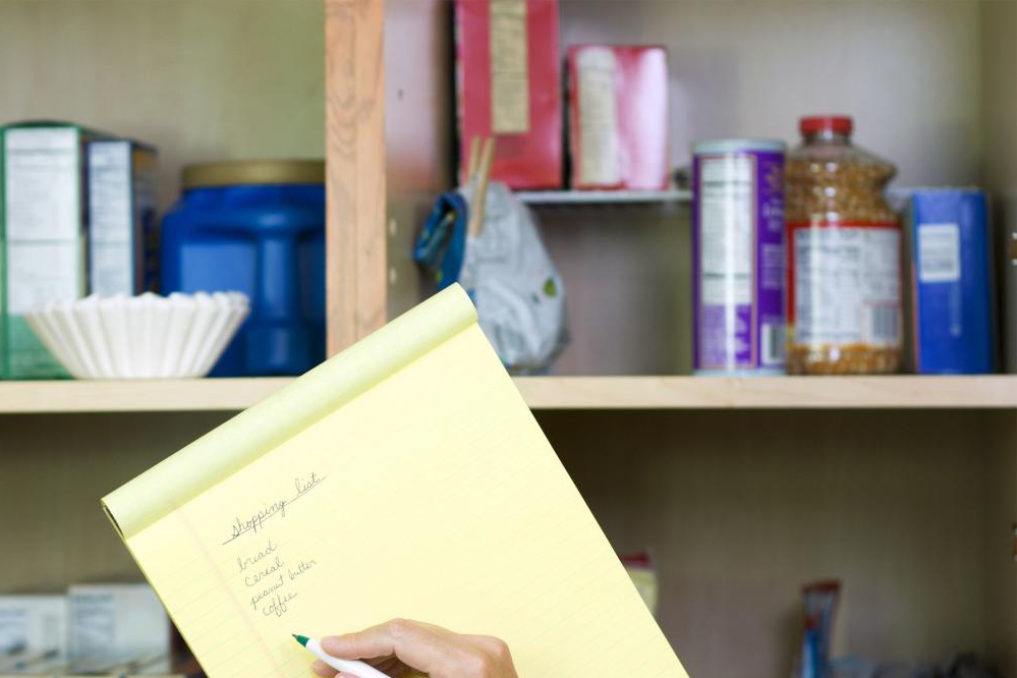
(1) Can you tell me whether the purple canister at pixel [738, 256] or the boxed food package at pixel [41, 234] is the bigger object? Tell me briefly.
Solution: The boxed food package, at its longest.
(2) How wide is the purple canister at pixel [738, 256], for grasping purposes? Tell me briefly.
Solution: It's about 0.06 meters across.
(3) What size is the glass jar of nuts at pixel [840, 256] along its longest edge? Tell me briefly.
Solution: 0.18 meters.
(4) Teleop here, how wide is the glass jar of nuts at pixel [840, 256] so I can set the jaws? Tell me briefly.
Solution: Something like 0.08 meters.
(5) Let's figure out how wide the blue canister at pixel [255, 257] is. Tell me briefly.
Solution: 0.13 meters
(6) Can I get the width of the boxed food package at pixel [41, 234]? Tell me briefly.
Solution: Maybe 0.06 meters.
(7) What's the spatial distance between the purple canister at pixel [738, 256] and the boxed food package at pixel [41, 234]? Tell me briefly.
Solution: Straight line: 0.51 meters.
